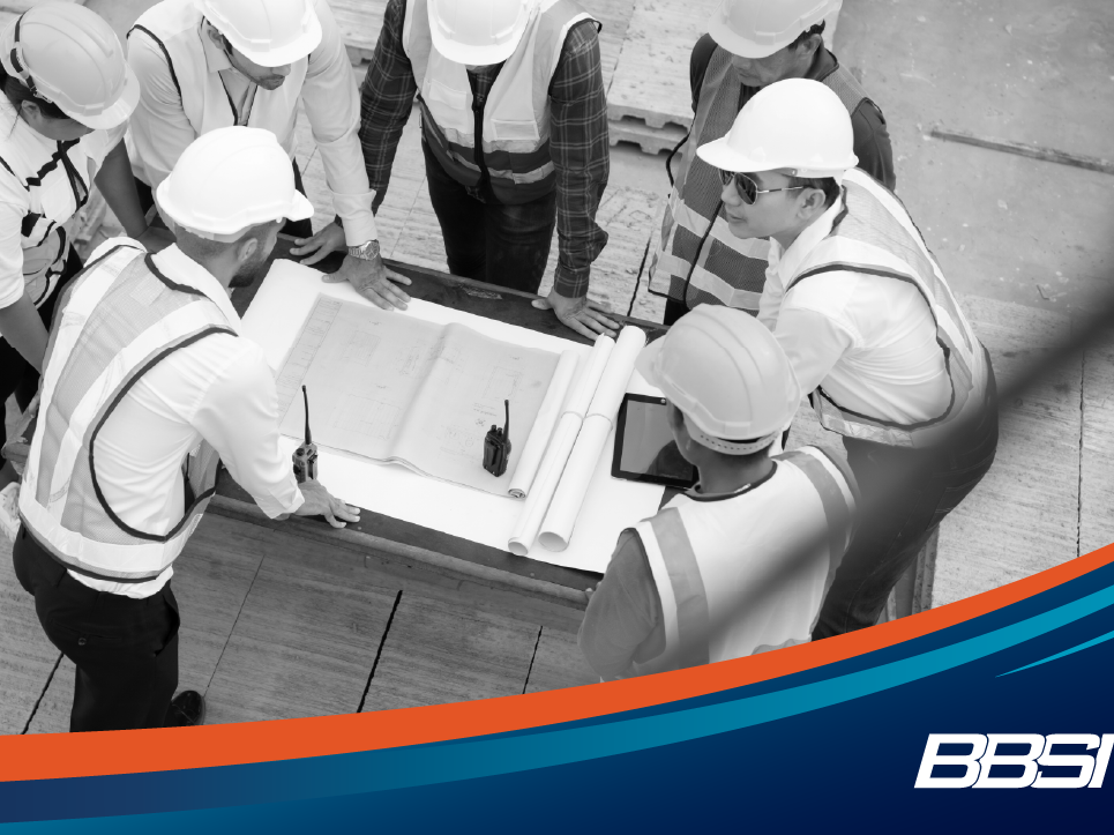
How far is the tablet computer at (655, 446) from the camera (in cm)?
361.9
